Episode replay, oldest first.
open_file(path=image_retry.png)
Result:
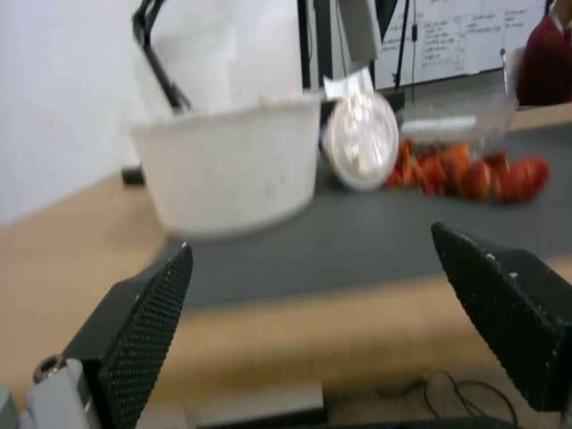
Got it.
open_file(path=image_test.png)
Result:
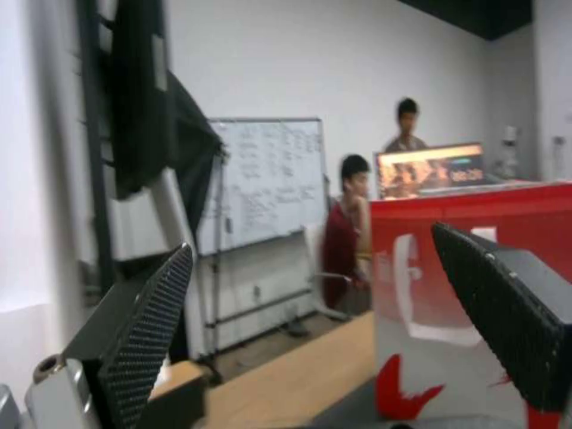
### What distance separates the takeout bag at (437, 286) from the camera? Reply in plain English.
The takeout bag at (437, 286) sits about 15.8 inches away.

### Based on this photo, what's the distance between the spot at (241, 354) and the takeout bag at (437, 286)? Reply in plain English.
approx 95.8 inches

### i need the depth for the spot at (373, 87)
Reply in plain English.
139.9 inches, roughly.

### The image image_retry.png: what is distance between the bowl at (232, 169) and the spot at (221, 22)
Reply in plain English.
Estimated: 22.2 inches.

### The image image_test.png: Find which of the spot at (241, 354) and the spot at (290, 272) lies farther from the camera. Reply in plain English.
Looks like the spot at (290, 272).

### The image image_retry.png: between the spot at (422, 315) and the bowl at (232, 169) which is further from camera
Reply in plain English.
That would be the bowl at (232, 169).

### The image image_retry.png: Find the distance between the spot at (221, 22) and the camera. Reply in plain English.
27.4 inches from the camera.

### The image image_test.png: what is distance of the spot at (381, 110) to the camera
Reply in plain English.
Looks like 142.6 inches.

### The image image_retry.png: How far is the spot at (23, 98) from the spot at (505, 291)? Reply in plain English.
Looks like 39.2 inches.

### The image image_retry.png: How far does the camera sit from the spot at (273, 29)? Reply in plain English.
That's 26.2 inches.

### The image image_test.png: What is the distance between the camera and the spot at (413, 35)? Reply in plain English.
The depth is 155.4 inches.

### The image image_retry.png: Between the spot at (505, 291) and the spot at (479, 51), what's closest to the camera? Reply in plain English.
The spot at (505, 291) is nearer the lens.

